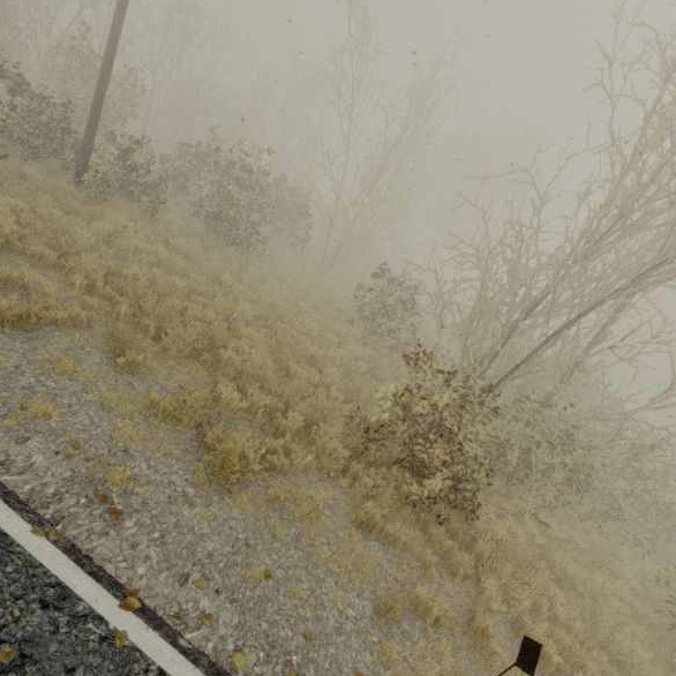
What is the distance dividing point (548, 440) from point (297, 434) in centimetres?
565

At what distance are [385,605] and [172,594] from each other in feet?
8.90

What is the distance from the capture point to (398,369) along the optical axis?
1255 cm

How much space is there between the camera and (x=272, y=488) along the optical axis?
5.47 meters

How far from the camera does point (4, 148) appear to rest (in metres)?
11.1

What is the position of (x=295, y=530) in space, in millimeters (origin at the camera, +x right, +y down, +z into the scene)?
(-590, 2673, 5049)

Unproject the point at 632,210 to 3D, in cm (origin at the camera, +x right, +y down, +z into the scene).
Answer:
(462, -199, 592)

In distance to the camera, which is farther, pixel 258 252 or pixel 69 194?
pixel 258 252

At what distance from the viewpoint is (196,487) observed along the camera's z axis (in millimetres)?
4842

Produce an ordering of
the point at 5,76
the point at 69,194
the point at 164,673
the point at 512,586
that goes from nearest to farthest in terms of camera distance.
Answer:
the point at 164,673 < the point at 512,586 < the point at 5,76 < the point at 69,194

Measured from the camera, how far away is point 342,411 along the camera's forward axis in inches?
323

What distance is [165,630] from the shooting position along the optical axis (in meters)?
3.30

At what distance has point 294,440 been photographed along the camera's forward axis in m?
6.87

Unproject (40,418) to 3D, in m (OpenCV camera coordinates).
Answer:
(-3.72, 1.01, 4.55)

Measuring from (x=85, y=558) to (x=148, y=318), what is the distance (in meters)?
4.81

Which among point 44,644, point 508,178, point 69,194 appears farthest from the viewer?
point 508,178

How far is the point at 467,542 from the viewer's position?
22.6ft

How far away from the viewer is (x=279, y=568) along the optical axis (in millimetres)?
4460

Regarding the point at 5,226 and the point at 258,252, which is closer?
the point at 5,226

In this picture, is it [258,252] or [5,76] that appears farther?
[258,252]

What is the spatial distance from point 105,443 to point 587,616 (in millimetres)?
7963

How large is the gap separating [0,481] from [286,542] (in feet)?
10.6

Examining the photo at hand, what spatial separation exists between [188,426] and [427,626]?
4.35 m
